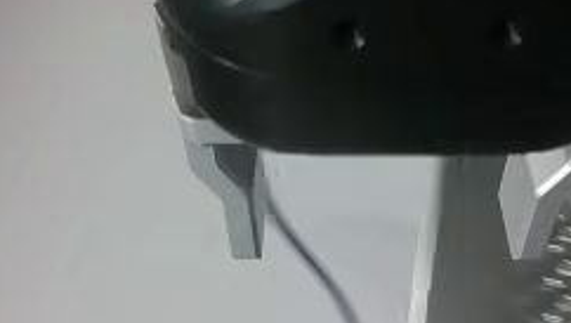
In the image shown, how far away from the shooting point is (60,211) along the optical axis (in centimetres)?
43.2

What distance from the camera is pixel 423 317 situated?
1.165 feet

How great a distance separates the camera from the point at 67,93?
485 mm

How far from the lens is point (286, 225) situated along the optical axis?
403mm

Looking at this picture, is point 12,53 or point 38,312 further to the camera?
point 12,53

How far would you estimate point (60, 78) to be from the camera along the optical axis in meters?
0.494

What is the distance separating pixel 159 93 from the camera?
0.476 meters

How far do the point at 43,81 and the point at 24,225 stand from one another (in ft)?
0.366

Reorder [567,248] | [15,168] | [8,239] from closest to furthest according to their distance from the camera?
1. [567,248]
2. [8,239]
3. [15,168]

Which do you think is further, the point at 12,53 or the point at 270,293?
the point at 12,53

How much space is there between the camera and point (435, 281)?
364 mm

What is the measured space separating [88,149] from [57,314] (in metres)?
0.109

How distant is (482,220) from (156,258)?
0.595 feet

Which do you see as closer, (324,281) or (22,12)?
(324,281)

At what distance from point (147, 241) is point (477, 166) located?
19.2 cm

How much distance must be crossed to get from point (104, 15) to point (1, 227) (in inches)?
6.89

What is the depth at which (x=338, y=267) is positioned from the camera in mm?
383

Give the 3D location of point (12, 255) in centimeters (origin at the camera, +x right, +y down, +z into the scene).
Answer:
(-15.5, 5.4, 41.9)

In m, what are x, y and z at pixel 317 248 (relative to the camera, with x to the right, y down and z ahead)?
(0.017, 0.048, 0.392)

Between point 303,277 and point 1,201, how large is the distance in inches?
7.59

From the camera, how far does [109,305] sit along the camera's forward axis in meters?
0.392

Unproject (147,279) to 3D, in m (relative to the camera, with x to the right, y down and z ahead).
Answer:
(-0.076, 0.065, 0.398)

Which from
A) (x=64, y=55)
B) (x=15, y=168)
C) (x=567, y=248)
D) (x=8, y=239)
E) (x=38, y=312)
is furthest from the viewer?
(x=64, y=55)
